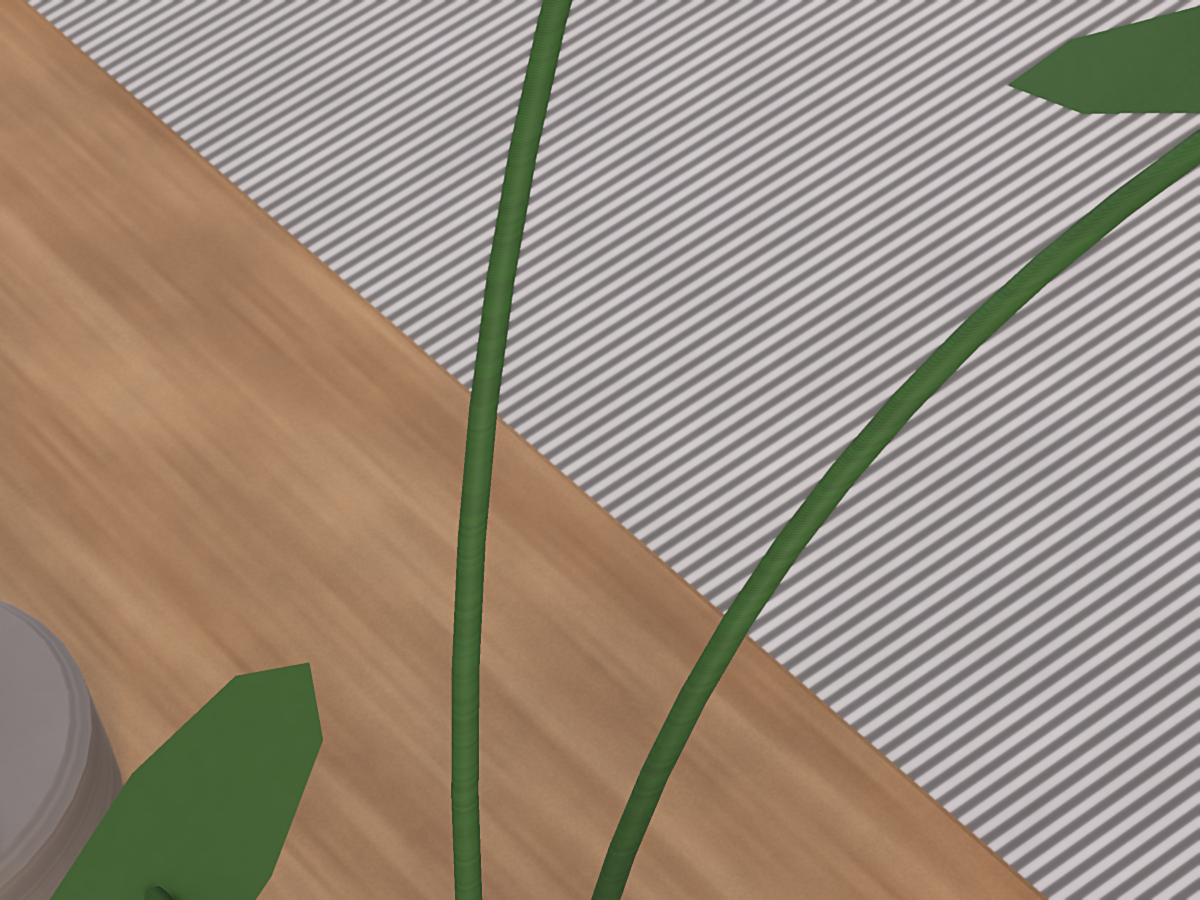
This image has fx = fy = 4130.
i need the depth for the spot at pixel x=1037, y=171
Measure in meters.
2.281
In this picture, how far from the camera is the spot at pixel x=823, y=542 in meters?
2.109
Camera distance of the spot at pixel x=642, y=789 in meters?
0.577
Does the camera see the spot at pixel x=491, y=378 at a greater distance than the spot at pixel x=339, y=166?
no
